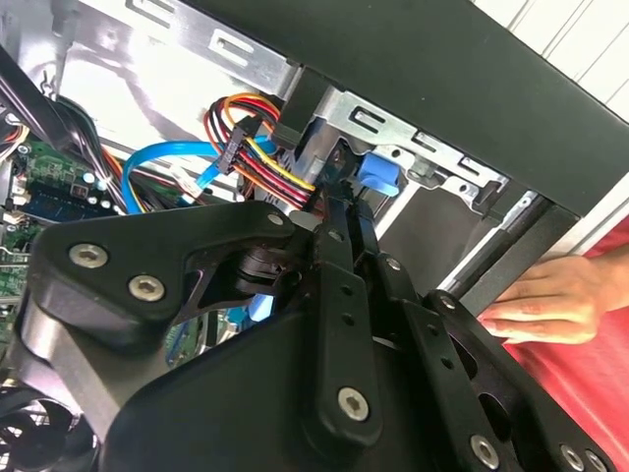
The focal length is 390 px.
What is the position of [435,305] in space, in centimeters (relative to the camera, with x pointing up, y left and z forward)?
(-2.1, -3.7, 11.6)

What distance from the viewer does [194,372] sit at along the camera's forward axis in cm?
6.3

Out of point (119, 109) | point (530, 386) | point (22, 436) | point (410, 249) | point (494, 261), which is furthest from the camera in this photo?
point (22, 436)

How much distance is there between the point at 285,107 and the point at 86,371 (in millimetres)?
89

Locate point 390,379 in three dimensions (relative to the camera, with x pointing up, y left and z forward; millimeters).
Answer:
(-30, -16, 81)

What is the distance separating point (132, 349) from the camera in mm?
67

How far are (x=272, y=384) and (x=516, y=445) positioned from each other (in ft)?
0.191

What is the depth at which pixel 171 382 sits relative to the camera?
6.0cm

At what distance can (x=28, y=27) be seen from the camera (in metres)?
0.189

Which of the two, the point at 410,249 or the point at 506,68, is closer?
the point at 506,68

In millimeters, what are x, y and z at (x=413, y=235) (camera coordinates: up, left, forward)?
(-1, -62, 240)

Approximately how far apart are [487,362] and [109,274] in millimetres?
91

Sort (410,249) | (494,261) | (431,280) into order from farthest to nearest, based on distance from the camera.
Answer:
(410,249) > (431,280) > (494,261)

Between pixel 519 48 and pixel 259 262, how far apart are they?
9.9 centimetres

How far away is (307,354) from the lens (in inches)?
2.88

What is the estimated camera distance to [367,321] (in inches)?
3.29

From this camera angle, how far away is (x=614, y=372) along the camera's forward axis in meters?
0.552

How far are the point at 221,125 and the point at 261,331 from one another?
0.338 ft

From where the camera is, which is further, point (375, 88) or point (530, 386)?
point (375, 88)

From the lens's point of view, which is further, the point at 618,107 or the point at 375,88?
the point at 618,107

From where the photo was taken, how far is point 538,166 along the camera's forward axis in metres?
0.141

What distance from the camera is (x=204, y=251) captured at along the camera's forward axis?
8.8 centimetres

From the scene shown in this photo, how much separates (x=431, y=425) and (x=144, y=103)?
280mm
